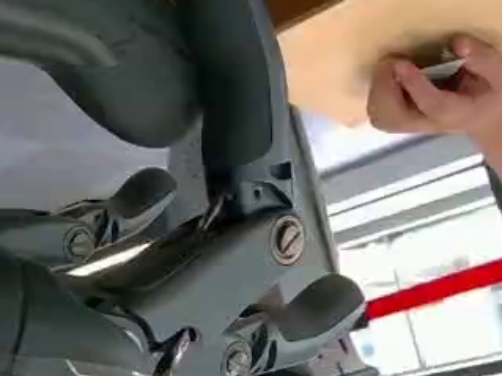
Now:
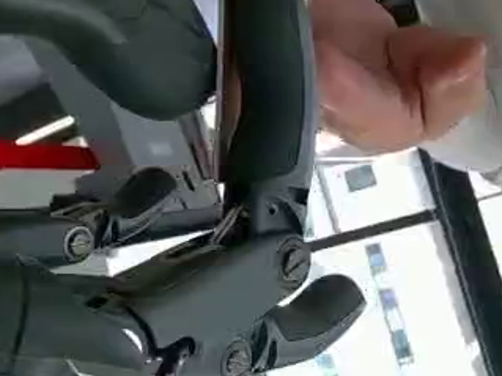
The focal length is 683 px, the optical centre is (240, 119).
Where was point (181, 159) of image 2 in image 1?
hidden
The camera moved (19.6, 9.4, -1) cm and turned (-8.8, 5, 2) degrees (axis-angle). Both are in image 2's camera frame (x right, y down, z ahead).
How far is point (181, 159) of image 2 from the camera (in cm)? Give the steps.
In image 1: hidden, so can't triangulate
Depth ≈ 142.9 cm
